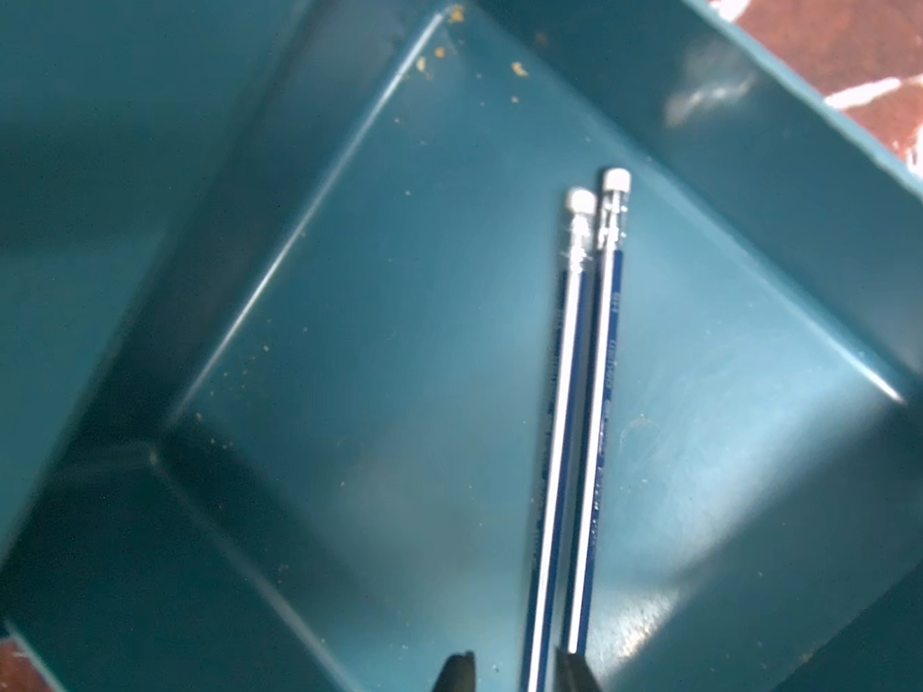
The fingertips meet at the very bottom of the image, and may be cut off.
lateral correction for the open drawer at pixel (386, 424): left
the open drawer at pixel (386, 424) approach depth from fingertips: 6.9 centimeters
